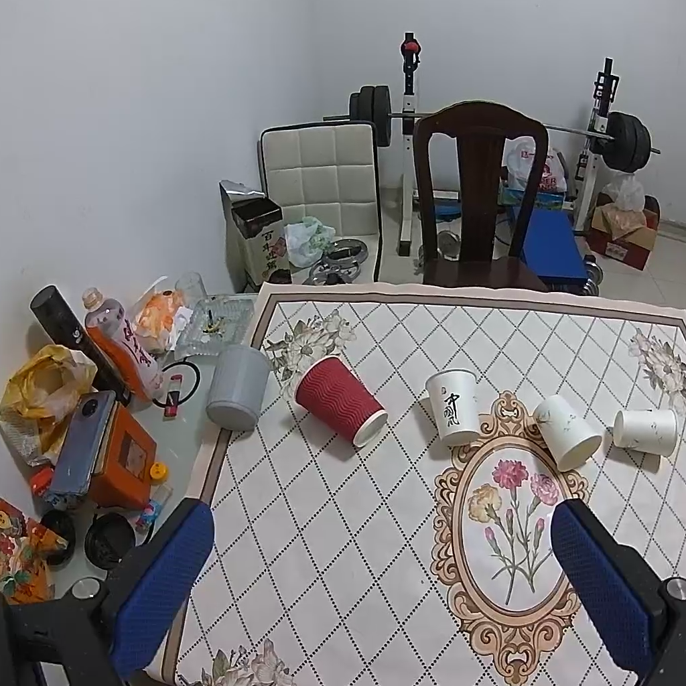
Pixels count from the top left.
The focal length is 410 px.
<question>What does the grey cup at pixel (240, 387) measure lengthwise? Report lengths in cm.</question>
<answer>About 12.6 cm.</answer>
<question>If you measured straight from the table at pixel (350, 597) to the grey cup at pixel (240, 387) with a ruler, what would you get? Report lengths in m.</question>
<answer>My estimate is 0.313 m.</answer>
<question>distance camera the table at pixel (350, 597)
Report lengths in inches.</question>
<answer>17.3 in or so.</answer>
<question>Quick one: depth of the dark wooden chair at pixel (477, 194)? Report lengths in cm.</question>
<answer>Approximately 117.9 cm.</answer>
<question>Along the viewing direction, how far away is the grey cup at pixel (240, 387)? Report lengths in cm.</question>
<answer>54.9 cm, roughly.</answer>
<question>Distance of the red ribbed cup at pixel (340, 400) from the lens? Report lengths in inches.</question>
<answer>Close to 20.9 in.</answer>
